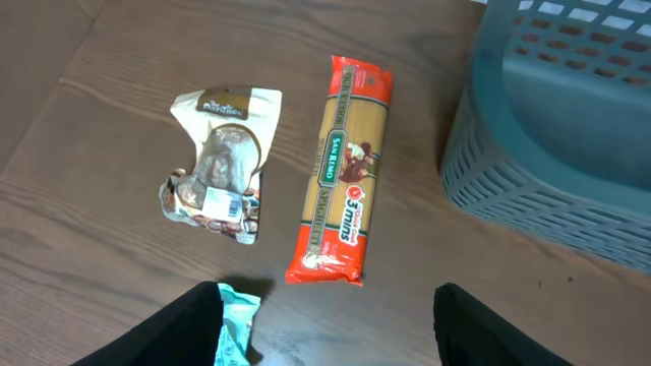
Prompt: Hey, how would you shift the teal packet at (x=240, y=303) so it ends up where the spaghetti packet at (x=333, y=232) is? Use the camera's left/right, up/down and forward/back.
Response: right 10.9 cm; up 8.1 cm; forward 2.4 cm

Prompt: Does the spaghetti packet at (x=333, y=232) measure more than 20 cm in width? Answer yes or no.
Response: no

